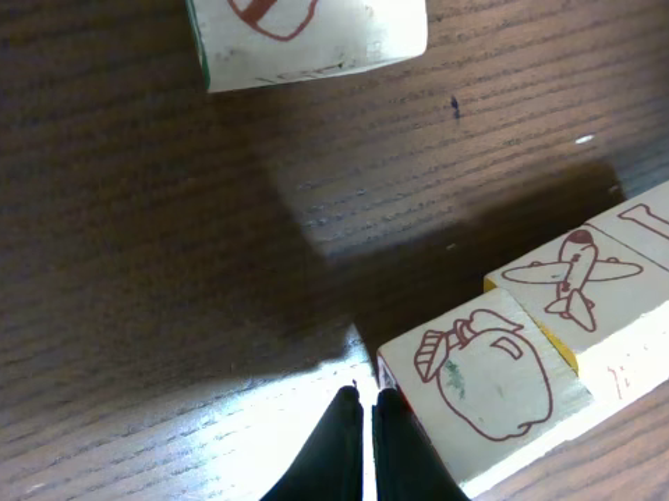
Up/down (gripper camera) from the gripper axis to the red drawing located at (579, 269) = up
